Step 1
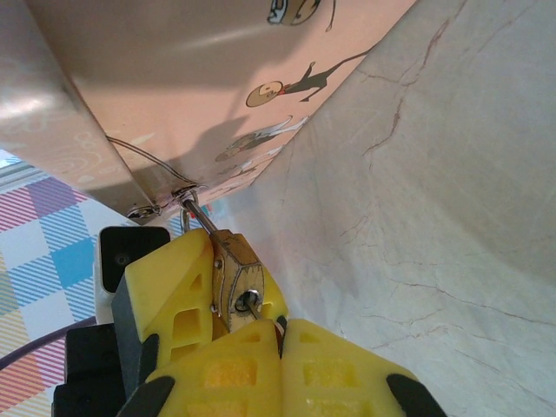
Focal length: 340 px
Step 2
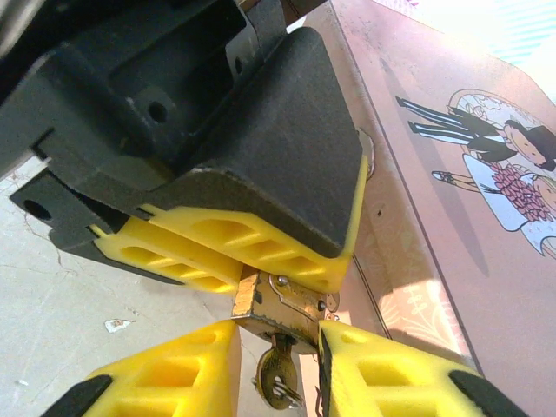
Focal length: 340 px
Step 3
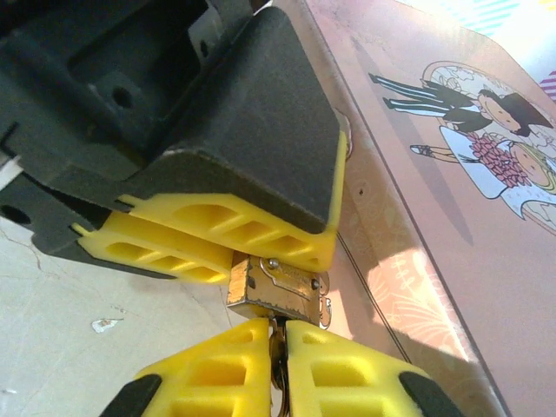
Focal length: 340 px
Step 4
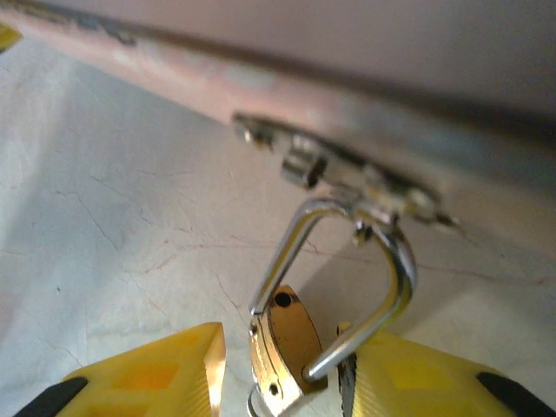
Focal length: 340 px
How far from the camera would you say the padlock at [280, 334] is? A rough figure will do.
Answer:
9 cm
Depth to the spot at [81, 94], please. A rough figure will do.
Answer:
22 cm
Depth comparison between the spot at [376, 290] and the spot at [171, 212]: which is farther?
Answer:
the spot at [171, 212]
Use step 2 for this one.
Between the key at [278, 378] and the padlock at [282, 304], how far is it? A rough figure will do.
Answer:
2 cm
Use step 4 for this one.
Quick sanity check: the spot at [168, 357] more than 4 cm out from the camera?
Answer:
yes
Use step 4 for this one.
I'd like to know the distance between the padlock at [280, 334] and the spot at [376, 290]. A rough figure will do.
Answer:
3 cm
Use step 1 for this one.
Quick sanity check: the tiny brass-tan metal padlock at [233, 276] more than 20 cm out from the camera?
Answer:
no
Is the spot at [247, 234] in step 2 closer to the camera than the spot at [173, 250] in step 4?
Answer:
yes
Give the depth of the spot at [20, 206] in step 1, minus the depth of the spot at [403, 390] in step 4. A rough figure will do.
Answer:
70 cm
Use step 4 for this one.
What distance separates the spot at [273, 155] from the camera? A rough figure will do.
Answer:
13 cm
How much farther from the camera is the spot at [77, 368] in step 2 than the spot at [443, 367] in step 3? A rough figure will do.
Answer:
5 cm
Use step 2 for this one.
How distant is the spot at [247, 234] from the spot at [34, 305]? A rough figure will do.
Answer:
12 cm
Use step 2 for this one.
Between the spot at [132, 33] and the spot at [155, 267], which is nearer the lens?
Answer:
the spot at [132, 33]
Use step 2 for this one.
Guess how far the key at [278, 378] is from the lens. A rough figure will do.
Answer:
9 cm
